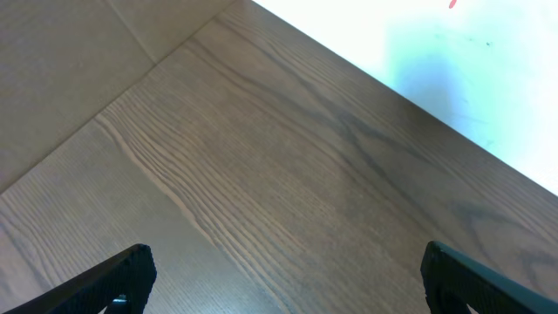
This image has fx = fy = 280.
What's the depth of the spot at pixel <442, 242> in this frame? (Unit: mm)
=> 368 mm
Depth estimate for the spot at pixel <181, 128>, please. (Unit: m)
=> 0.451 m
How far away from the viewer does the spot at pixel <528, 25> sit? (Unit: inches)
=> 10.5 in
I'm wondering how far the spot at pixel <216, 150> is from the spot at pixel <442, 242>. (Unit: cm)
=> 34.0 cm
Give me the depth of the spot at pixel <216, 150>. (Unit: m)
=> 0.434 m
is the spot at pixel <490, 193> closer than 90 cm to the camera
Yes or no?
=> yes
